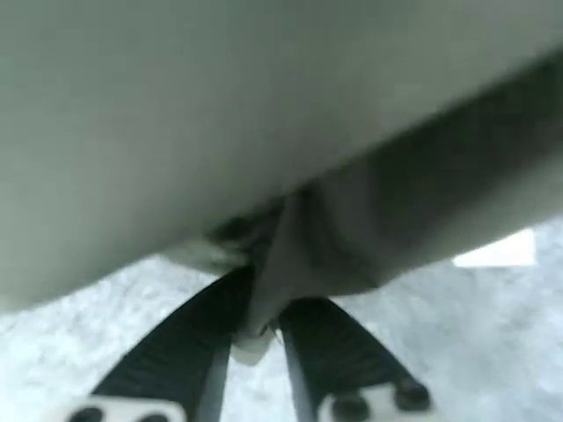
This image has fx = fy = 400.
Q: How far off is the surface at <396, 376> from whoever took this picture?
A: 3.3in.
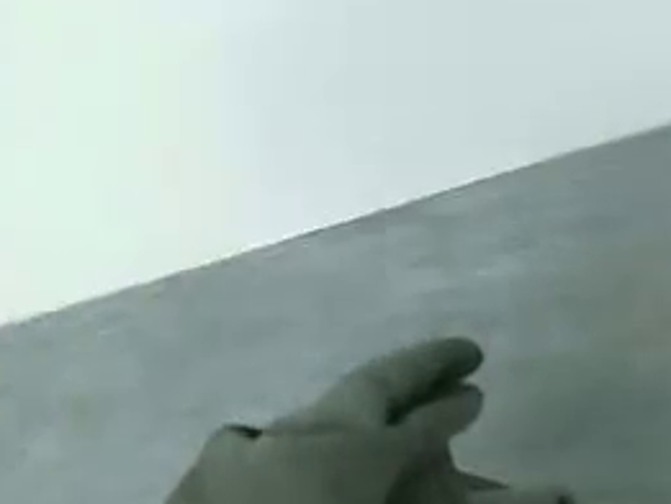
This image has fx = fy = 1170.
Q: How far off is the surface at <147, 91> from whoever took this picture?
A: 14.0in.
